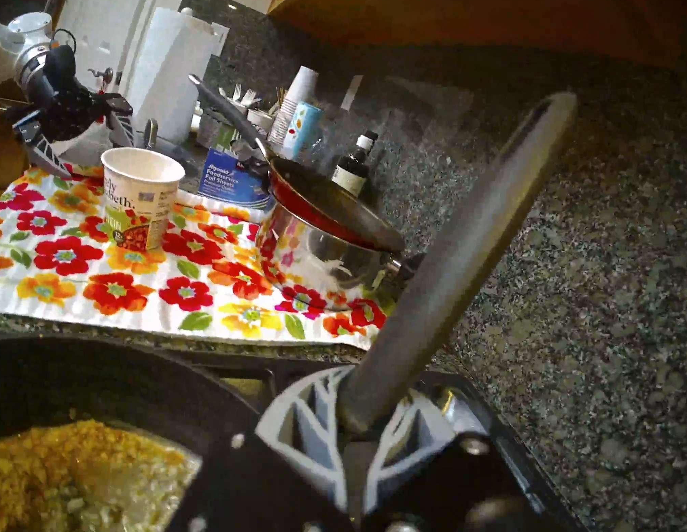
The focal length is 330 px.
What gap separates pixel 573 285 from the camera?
0.35m

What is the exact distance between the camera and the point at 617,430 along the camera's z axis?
0.896ft

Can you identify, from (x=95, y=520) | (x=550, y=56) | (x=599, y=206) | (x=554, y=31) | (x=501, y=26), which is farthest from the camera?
(x=501, y=26)

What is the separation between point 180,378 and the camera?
0.382ft

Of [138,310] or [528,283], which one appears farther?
[528,283]

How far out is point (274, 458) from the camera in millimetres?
70

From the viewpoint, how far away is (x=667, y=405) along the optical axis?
0.24 m

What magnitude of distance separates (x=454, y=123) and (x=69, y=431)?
660mm

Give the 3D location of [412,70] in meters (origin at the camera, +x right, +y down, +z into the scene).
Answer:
(0.160, -0.463, 0.755)

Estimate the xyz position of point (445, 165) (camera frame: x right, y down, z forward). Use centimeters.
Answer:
(18.3, -18.4, 59.1)

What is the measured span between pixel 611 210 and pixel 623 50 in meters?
0.20

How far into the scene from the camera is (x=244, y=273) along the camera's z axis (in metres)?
0.42

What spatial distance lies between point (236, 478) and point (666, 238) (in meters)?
0.41

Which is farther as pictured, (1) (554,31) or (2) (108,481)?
(1) (554,31)

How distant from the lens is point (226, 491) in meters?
0.06

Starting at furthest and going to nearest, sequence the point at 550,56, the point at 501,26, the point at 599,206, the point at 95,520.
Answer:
the point at 501,26
the point at 550,56
the point at 599,206
the point at 95,520

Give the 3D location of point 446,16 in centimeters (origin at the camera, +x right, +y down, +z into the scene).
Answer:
(17.8, -44.0, 53.3)

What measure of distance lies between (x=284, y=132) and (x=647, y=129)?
909 mm

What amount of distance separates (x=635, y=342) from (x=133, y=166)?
57.8 cm

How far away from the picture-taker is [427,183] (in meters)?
0.62

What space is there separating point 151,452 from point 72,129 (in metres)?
0.45

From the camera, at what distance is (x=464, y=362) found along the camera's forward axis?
46.3 centimetres

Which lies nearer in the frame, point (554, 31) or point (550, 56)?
point (554, 31)
